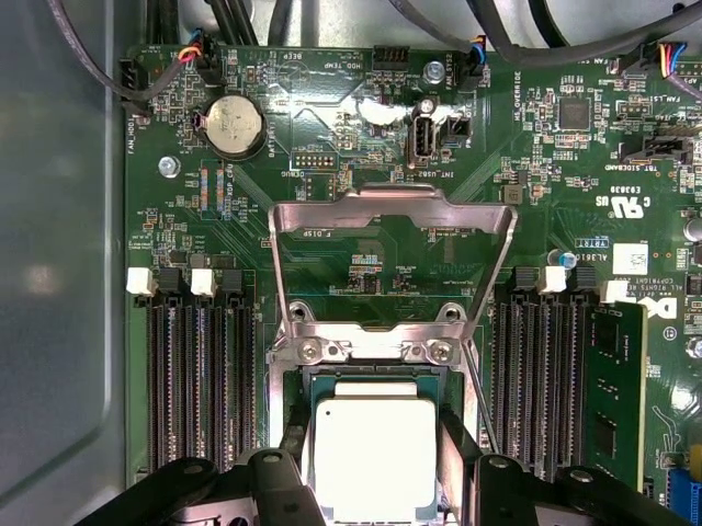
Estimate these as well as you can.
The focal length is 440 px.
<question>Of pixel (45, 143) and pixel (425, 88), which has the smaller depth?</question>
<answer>Pixel (45, 143)</answer>
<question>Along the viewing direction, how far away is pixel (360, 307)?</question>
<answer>About 16 cm</answer>
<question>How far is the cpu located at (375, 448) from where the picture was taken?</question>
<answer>About 15 cm</answer>
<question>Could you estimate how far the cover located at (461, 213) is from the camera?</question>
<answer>About 15 cm</answer>
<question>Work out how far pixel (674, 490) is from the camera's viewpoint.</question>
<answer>About 16 cm</answer>
